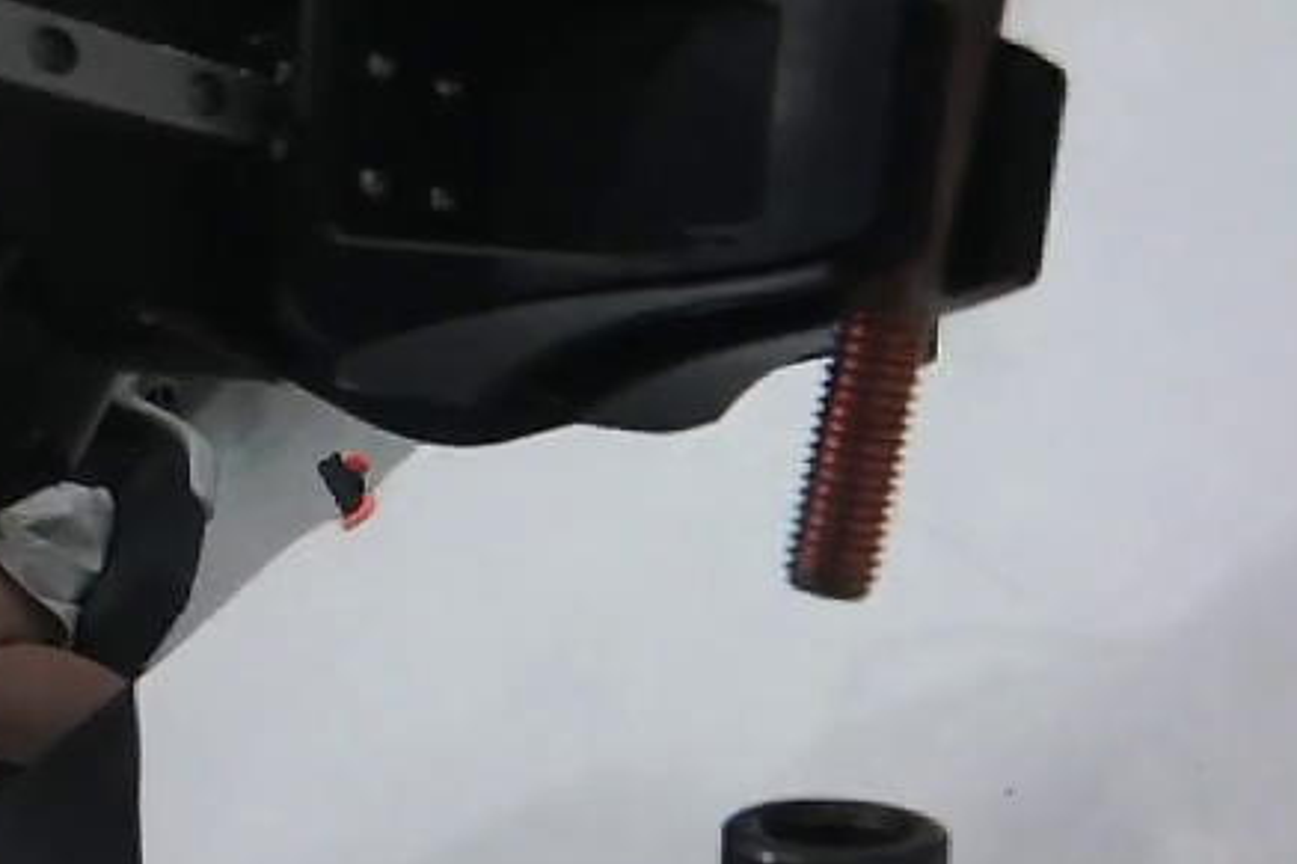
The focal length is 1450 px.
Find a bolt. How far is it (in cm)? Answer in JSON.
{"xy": [847, 509], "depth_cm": 12.8}
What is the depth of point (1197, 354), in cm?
42.7
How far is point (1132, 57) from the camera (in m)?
0.56
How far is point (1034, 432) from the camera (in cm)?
44.6
